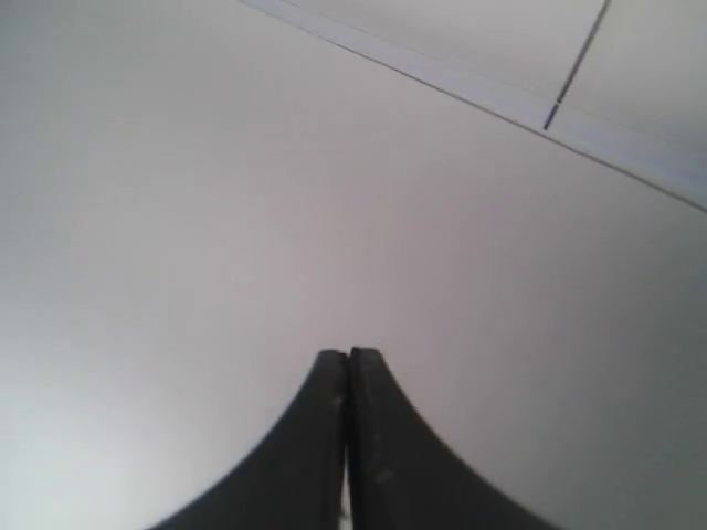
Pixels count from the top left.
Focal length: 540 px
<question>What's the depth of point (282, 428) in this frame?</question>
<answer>8.2 centimeters.</answer>
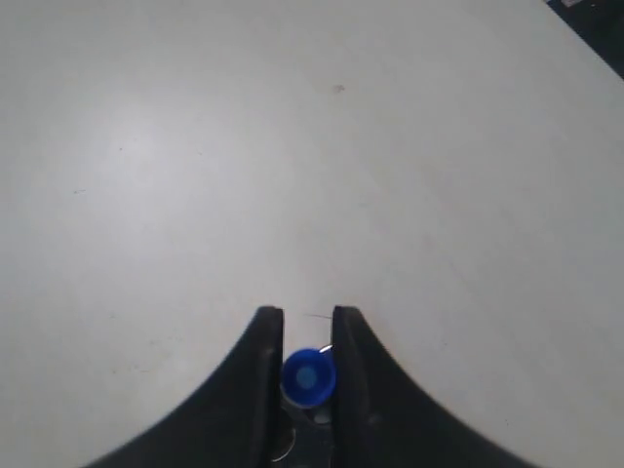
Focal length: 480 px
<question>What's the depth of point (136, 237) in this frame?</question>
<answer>31.8 centimeters.</answer>
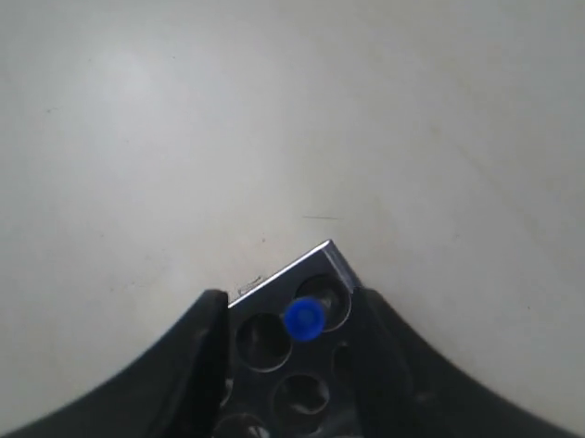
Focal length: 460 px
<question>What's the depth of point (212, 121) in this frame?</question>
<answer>28.4 centimeters.</answer>
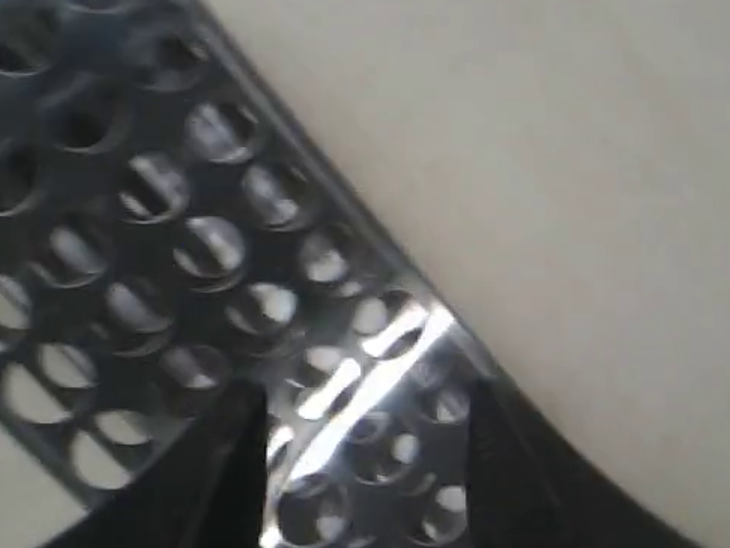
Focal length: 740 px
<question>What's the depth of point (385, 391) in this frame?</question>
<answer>21.6 centimeters.</answer>
